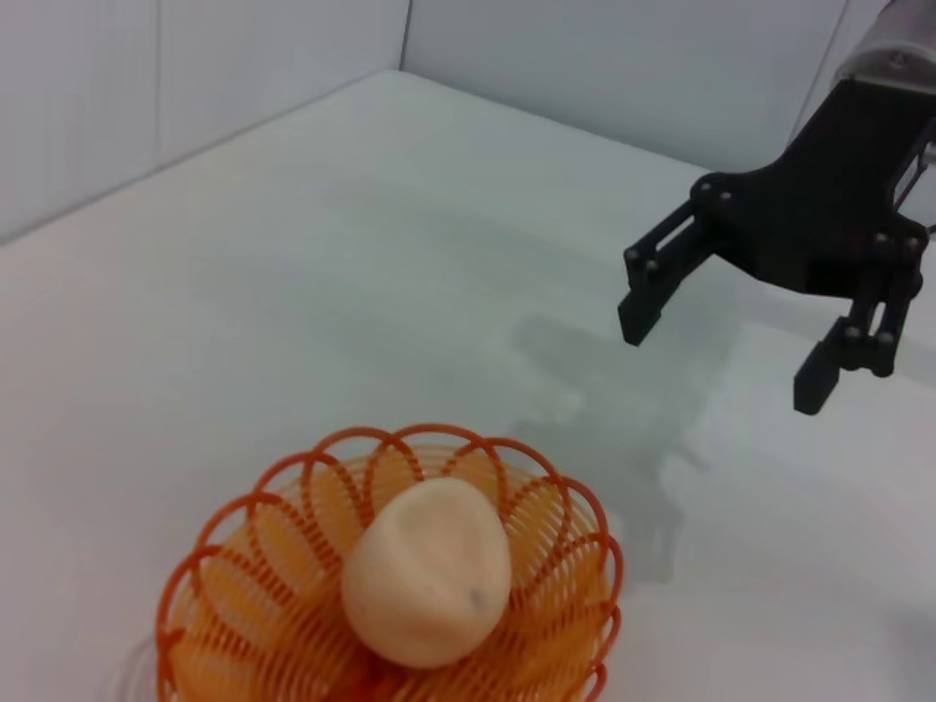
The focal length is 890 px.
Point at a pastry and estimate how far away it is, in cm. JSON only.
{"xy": [427, 574], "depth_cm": 28.0}
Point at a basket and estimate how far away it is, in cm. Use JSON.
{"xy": [263, 585], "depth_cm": 31.2}
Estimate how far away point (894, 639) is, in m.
0.393
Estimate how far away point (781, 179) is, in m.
0.358
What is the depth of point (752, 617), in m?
0.386
